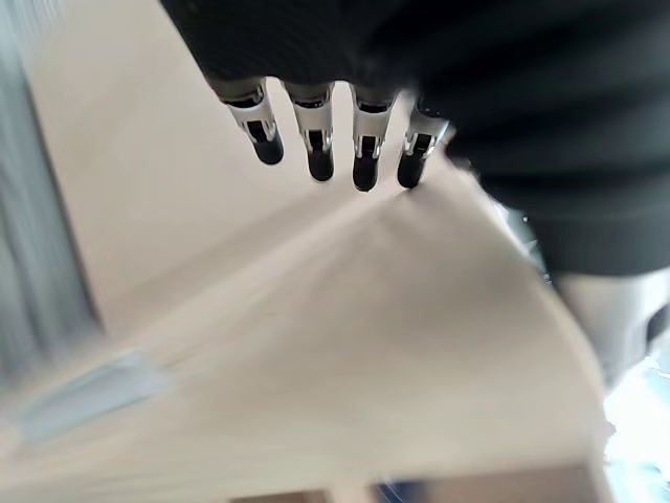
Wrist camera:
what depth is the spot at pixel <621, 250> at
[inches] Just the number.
3.3

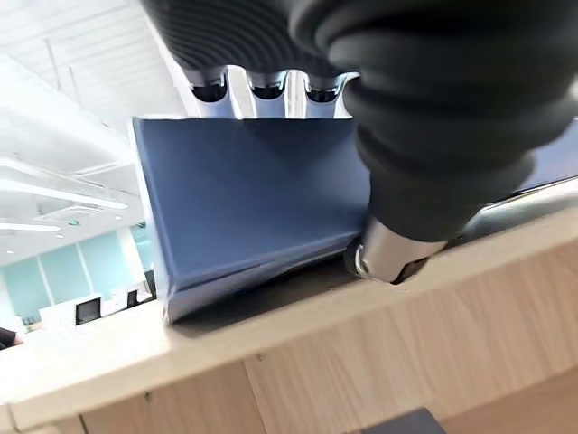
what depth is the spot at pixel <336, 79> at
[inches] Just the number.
4.3

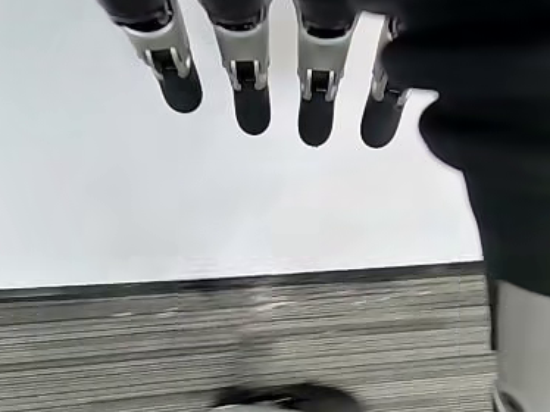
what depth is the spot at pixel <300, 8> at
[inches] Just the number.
5.0

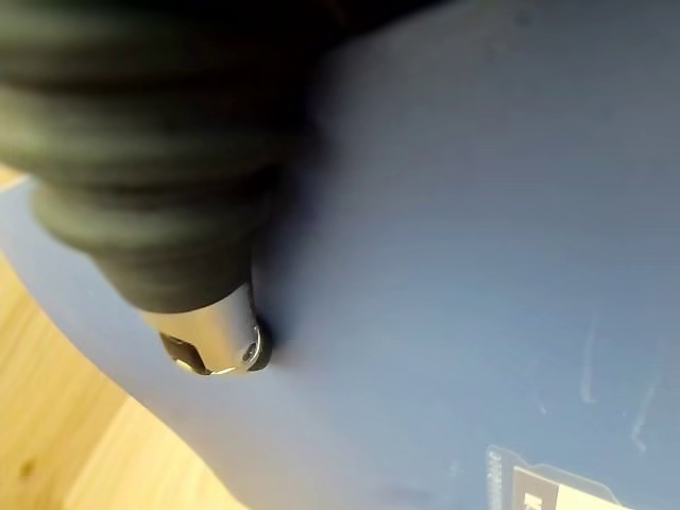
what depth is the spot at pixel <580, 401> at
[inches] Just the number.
2.9

